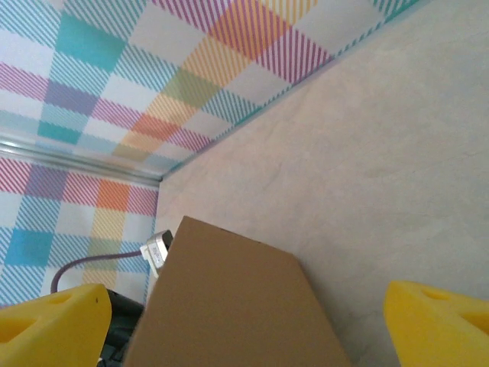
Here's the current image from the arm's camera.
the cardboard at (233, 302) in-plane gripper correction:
1 centimeter left / 12 centimeters down
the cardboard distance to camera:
24 centimeters
